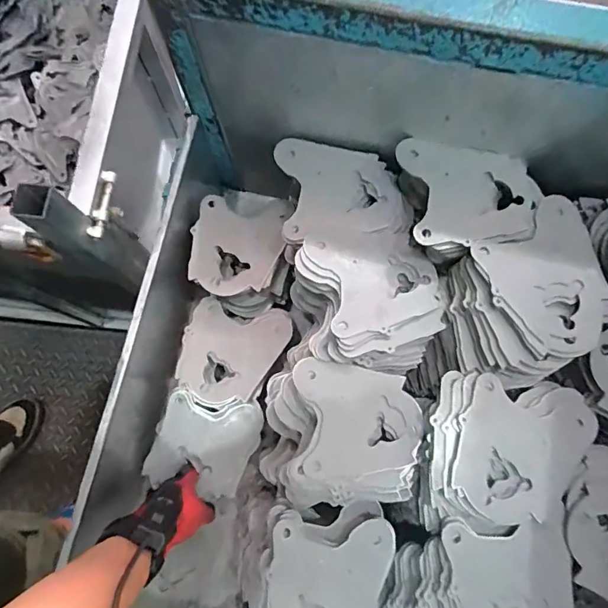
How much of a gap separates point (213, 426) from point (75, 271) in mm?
513

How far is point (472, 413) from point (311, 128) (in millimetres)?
398

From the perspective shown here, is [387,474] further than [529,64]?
Yes

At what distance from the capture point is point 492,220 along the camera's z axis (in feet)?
1.685

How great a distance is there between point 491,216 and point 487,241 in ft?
0.105

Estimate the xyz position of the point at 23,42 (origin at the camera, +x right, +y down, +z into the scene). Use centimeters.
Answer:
(-81.6, -75.9, 130.8)

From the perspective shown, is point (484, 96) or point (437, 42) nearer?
point (437, 42)

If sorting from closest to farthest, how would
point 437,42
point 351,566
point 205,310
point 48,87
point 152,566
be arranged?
point 437,42
point 152,566
point 351,566
point 205,310
point 48,87

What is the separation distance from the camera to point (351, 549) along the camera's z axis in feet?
1.650

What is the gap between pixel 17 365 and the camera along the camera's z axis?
3.546 feet

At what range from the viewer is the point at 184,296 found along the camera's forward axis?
2.326 feet

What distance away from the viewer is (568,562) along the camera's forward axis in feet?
1.553

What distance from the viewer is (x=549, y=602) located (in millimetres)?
467

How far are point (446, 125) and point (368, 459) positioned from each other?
1.263 ft

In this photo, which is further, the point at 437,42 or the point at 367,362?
the point at 367,362

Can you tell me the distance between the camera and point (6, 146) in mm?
1173

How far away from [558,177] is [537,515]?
437mm

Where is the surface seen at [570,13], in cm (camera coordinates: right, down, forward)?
(24.0, -26.2, 40.5)

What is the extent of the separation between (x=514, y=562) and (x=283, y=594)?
24.5cm

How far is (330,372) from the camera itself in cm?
52.5

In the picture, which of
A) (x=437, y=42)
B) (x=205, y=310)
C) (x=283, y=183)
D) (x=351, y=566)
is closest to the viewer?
(x=437, y=42)

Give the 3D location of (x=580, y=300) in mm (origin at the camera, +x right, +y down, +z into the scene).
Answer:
(309, -4, 503)

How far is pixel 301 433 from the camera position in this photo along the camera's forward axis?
537 mm
